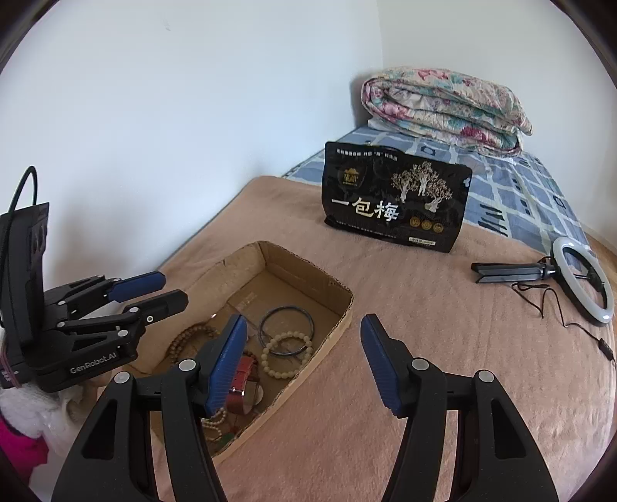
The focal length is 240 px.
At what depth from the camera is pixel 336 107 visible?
2.554 ft

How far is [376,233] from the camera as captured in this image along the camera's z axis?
15.28 inches

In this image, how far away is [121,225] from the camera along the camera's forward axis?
1.078 feet

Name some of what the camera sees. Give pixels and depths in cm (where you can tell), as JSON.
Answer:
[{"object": "pale bracelet", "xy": [287, 353]}, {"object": "black bag", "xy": [395, 202], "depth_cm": 34.9}]

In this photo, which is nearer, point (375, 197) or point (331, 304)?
point (331, 304)

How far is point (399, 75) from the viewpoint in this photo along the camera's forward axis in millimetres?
672

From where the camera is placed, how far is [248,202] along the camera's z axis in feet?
1.703

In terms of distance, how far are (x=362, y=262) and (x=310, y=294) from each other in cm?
10.3

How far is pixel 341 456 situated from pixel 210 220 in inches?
19.70

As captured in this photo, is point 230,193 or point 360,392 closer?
point 360,392

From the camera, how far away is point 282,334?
27.9cm

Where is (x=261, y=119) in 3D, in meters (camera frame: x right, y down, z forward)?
(-0.105, -0.344, 0.521)

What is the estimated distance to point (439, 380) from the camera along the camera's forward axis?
2.50 inches

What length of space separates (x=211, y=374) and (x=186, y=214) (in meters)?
0.448

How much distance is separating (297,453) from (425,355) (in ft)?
0.608

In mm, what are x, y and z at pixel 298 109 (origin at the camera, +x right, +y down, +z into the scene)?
(-14, -440, 617)

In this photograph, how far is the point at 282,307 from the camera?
0.312m

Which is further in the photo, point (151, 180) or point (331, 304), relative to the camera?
point (151, 180)
